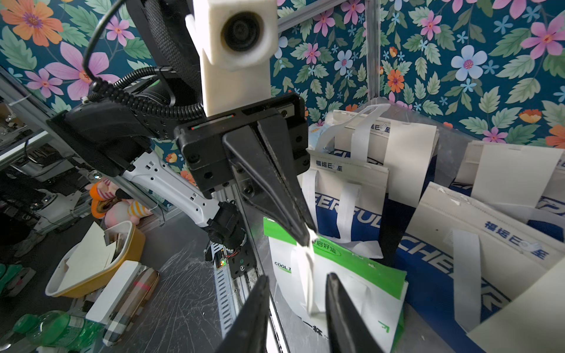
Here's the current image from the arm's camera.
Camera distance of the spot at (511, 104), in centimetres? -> 50.1 cm
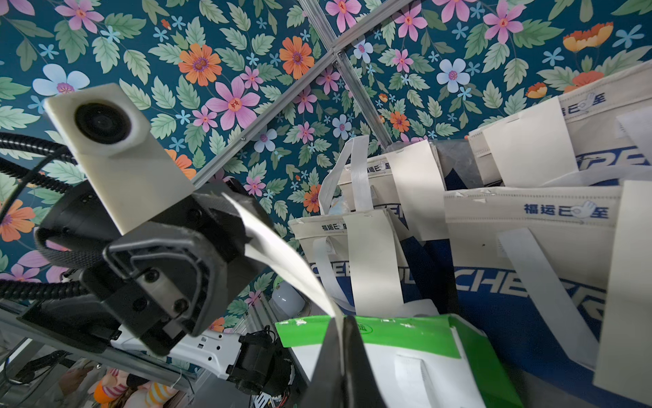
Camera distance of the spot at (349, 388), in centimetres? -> 6.1 cm
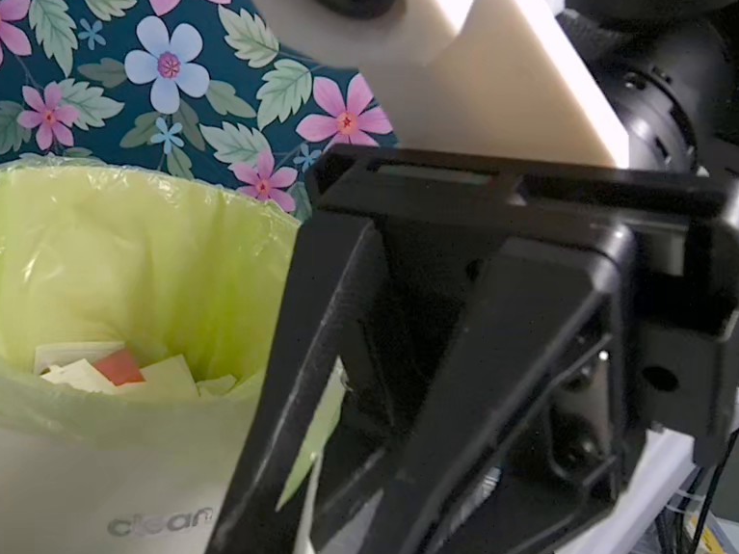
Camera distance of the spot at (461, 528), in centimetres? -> 13.9 cm
